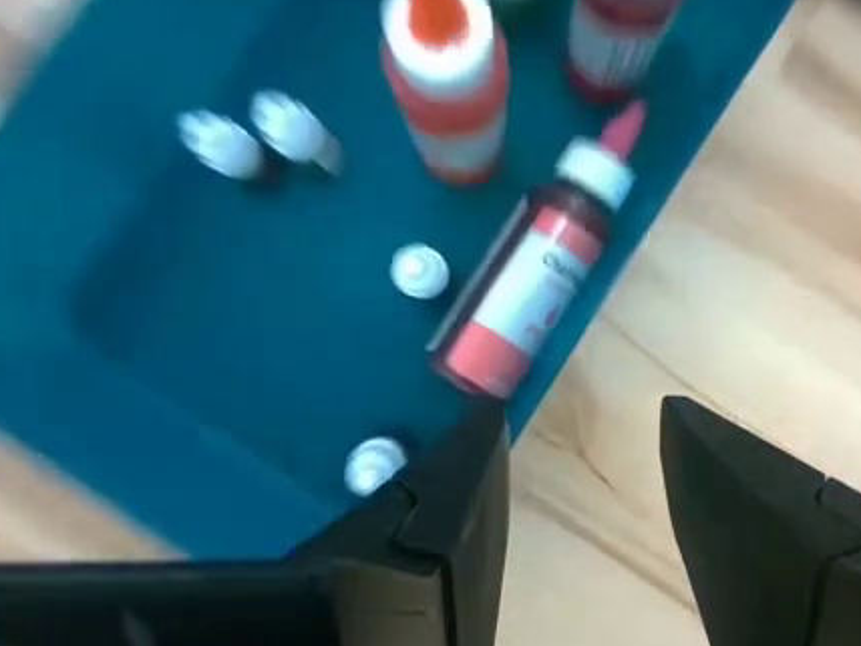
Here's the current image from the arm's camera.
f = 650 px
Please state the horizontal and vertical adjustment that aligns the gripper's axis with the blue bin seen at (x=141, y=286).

157 millimetres left, then 24 millimetres down.

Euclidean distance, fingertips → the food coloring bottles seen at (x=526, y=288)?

106 millimetres.

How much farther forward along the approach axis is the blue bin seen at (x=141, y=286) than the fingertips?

139 millimetres.

